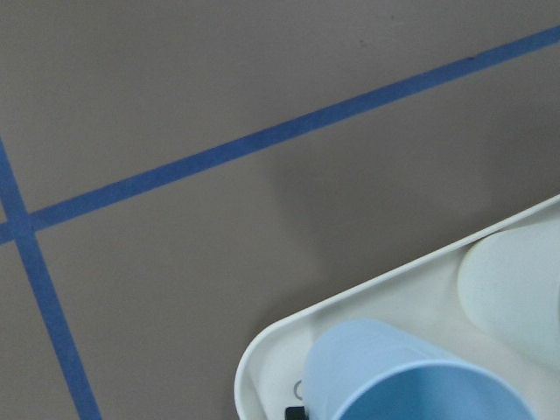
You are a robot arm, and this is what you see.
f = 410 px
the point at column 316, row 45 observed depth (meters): 0.23
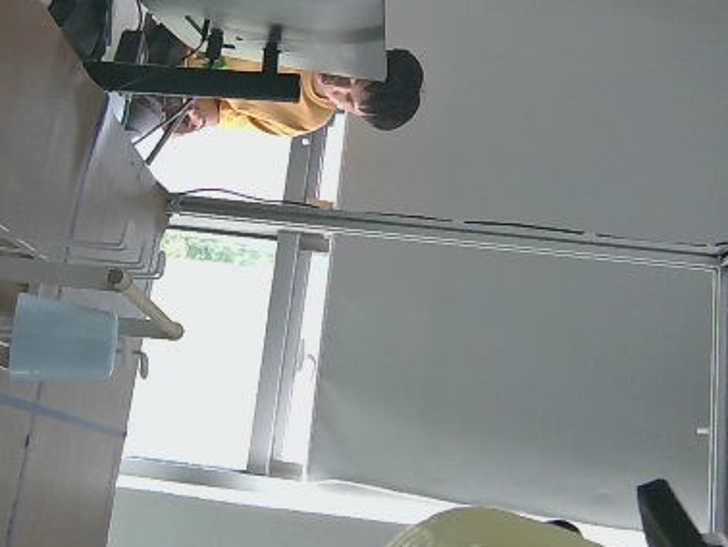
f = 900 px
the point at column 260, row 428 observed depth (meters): 2.79
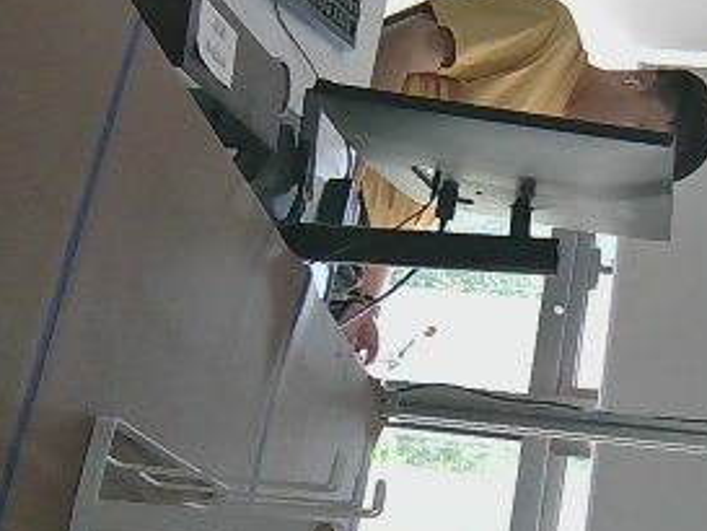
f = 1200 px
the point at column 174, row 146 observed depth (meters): 0.90
